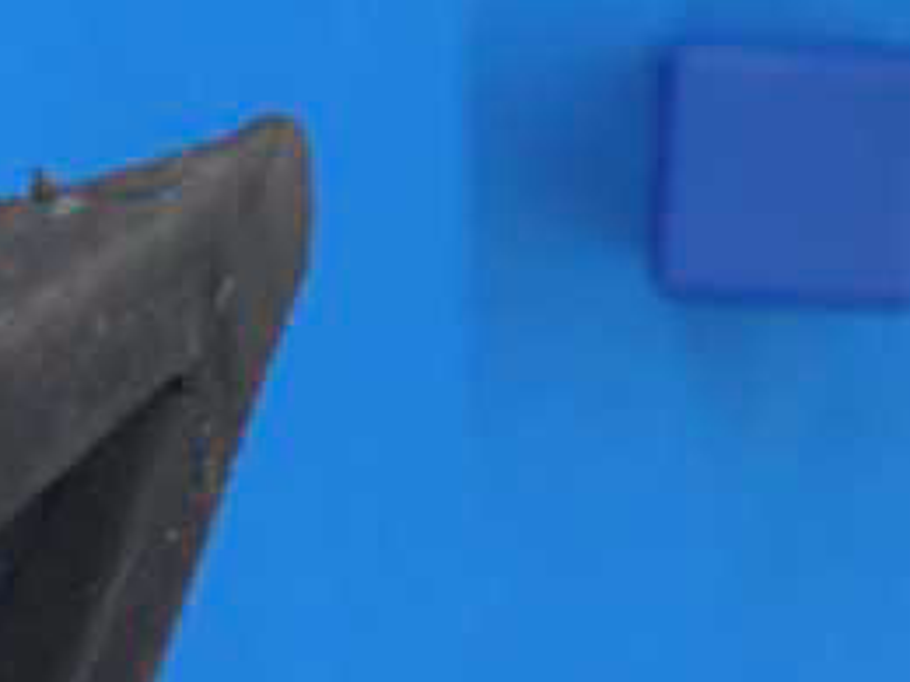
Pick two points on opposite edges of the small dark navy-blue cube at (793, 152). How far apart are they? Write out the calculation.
Physical size ≈ 3.8 cm
Opposite edges: (788, 307), (798, 41)
Apparent size = √((798 − 788)² + (307 − 41)²) = 266 px
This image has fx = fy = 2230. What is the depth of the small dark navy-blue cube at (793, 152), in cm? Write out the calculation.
Depth = focal length × physical size / apparent size = 2230 × 3.8 / 266 = 31.9 cm
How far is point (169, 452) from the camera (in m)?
0.142
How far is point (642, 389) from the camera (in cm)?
35.9
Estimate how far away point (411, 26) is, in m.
0.355
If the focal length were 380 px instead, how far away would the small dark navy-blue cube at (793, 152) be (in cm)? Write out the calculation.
Depth = focal length × physical size / apparent size = 380 × 3.8 / 266 = 5.4 cm
